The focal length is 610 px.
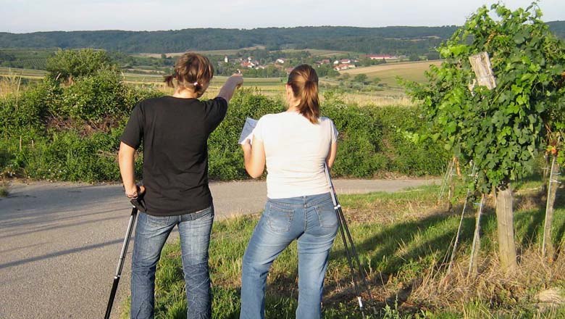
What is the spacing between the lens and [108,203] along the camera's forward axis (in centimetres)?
998

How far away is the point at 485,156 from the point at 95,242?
182 inches

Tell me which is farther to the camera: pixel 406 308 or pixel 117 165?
pixel 117 165

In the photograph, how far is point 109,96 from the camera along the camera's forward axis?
1347cm

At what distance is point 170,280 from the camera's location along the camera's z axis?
566 centimetres

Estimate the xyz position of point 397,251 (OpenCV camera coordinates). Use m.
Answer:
(1.31, 1.06, 6.98)

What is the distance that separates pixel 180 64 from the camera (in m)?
3.95

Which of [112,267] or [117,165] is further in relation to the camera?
[117,165]

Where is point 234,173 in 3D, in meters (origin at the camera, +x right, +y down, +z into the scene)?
(-1.06, 0.31, 13.44)

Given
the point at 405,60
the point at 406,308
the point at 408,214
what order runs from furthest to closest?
the point at 405,60 → the point at 408,214 → the point at 406,308

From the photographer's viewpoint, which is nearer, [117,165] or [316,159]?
[316,159]

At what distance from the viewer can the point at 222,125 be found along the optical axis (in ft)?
46.7

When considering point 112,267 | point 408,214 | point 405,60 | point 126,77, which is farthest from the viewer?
point 405,60

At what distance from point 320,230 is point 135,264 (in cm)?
127

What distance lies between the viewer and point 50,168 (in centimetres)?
1170

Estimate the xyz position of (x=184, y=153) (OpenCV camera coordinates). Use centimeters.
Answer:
(-64, -4, 395)

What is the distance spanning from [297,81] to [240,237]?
156 inches

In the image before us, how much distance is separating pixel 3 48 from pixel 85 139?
26931mm

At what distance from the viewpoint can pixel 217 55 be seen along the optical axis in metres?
30.2

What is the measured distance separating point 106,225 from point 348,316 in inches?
183

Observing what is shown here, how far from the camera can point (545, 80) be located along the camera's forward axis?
543cm

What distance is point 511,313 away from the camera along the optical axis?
5.10 meters

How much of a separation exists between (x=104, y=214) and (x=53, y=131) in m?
4.60
